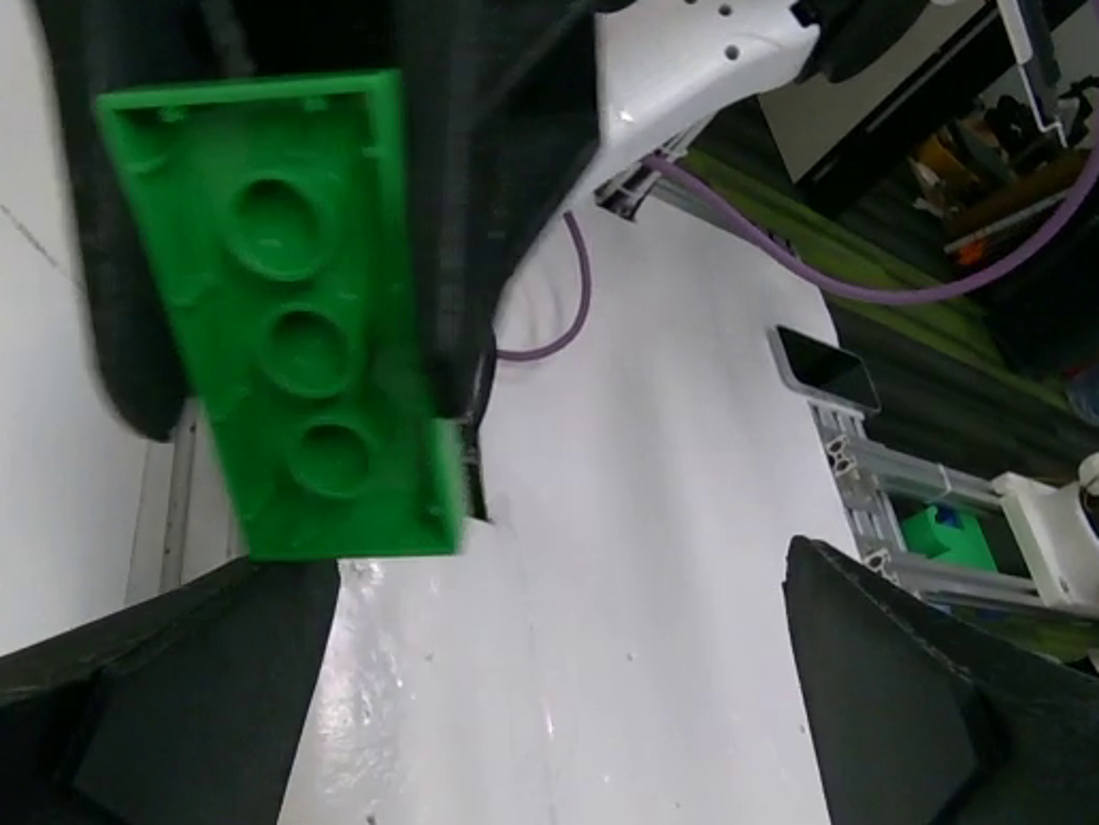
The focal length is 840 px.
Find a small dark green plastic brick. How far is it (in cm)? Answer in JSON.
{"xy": [265, 186], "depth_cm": 9.4}
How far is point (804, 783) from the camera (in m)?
0.565
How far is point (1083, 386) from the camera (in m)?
4.317
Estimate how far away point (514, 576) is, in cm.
50.3
